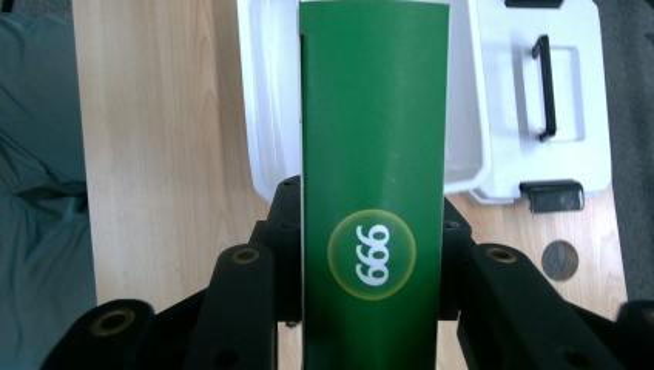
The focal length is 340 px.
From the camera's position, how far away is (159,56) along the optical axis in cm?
34.5

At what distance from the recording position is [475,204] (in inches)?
15.18

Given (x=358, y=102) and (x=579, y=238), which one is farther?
(x=579, y=238)

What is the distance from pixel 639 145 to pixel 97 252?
60.97 inches

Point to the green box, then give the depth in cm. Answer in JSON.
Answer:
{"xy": [374, 154], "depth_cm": 6.6}

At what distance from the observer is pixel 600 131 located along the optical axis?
1.239ft

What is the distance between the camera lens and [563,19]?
376mm

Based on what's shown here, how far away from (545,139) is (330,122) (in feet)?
1.216

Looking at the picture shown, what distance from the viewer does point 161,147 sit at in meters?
0.341

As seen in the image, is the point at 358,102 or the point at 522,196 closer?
the point at 358,102

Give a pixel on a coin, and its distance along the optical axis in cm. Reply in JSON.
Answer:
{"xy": [560, 259], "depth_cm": 40.2}

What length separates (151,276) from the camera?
336 millimetres

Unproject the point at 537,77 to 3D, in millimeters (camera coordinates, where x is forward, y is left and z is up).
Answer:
(369, -236, 120)

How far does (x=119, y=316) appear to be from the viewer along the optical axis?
6.0 centimetres

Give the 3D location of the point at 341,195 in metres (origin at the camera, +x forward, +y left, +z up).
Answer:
(0.068, -0.003, -0.002)

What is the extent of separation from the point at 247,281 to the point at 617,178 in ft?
4.801

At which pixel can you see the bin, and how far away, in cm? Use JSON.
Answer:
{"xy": [258, 116], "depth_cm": 23.0}

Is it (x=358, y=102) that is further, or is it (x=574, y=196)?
(x=574, y=196)

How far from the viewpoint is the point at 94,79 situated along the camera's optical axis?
1.102ft
